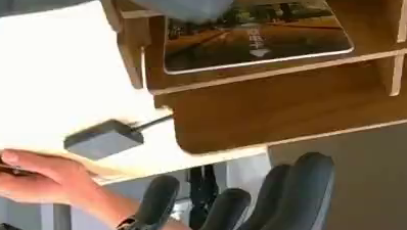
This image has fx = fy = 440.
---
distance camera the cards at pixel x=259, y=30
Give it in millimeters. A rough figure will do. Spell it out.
One hundred thirty-nine millimetres.
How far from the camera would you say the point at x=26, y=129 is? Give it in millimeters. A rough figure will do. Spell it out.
Four hundred fifty-three millimetres.
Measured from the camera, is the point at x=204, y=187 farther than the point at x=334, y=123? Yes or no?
Yes.
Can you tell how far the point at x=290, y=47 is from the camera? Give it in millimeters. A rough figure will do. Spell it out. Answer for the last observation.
One hundred thirty millimetres.
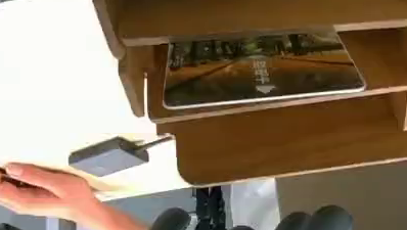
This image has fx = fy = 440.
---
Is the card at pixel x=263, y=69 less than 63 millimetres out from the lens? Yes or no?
No.
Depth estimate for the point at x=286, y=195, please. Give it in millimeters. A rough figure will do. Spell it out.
Three hundred three millimetres.
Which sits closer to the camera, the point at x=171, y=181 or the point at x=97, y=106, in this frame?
The point at x=97, y=106.
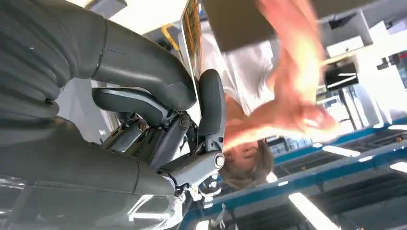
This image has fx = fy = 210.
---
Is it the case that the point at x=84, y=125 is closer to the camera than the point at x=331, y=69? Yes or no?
Yes.
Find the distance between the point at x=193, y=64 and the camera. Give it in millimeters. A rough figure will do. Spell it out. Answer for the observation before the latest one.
One hundred thirty-five millimetres.
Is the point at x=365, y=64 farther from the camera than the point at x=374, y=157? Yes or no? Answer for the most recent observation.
No.
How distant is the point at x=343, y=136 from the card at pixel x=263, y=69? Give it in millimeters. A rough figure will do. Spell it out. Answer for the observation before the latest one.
Seventy-one millimetres.
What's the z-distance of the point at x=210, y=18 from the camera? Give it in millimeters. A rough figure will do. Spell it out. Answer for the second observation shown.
One hundred fifty millimetres.
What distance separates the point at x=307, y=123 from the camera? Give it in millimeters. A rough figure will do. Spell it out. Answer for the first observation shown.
One hundred ninety-one millimetres.
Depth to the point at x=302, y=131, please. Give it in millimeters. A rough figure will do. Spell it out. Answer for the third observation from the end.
One hundred eighty-nine millimetres.
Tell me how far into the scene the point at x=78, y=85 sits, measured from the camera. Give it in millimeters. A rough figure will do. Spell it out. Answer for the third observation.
One thousand two hundred seventy-five millimetres.
